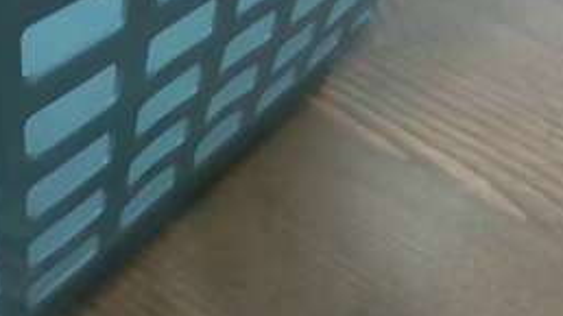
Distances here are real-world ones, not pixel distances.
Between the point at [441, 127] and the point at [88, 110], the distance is 21.2 centimeters.
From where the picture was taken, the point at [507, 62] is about 39.4 centimeters away.
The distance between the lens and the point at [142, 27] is 15.3 centimeters.
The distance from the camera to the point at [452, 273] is 28.8 centimeters.
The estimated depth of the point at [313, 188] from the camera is 30.7 centimeters.
